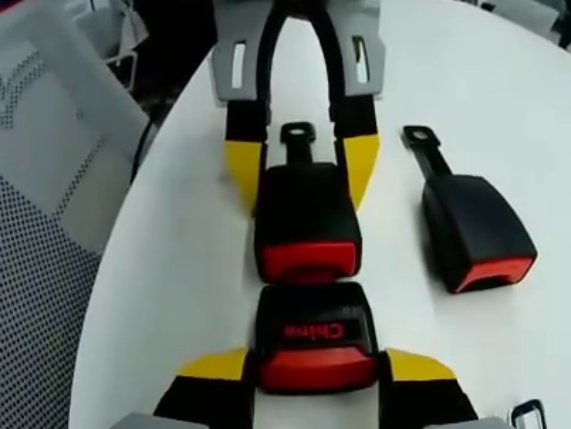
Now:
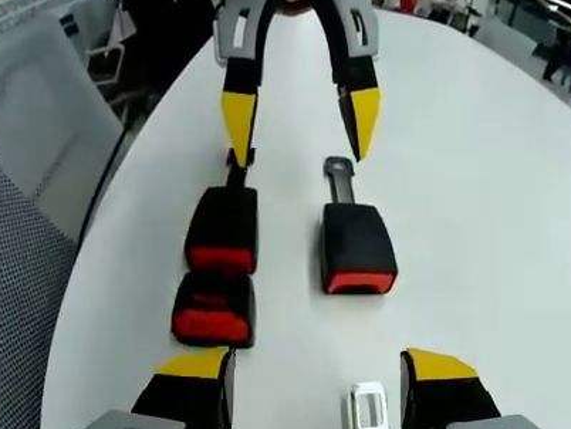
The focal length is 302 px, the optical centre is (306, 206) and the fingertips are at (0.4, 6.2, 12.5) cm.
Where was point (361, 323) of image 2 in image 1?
[500, 324]
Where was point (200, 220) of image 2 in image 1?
[266, 211]
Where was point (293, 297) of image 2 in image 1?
[410, 305]
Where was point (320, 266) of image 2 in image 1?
[435, 258]
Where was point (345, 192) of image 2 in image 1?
[434, 166]
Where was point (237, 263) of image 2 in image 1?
[334, 264]
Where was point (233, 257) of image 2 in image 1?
[326, 257]
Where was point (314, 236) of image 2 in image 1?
[419, 221]
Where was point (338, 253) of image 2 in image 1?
[470, 237]
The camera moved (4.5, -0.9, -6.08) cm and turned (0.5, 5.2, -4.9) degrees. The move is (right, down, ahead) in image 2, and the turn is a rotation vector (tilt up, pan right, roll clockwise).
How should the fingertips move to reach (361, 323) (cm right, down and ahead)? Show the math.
Same point in image 1: (500, 324)
Lens distortion: too large to triangulate
Depth by eye ≈ 19.7 cm
Right of the camera ≈ 3.9 cm
Down from the camera ≈ 8.1 cm
From the fingertips = (right, down, depth) − fingertips = (3.9, 8.1, 19.7) − (0.4, 6.2, 12.5) = (3.5, 1.9, 7.2) cm
Between the fingers? no
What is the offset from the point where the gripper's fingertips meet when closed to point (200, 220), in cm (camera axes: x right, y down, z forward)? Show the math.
Same point in image 1: (266, 211)
Lens distortion: too large to triangulate
Depth by eye ≈ 20.5 cm
Right of the camera ≈ -7.5 cm
Down from the camera ≈ 1.0 cm
From the fingertips = (right, down, depth) − fingertips = (-7.5, 1.0, 20.5) − (0.4, 6.2, 12.5) = (-7.9, -5.2, 8.0) cm
Between the fingers? no
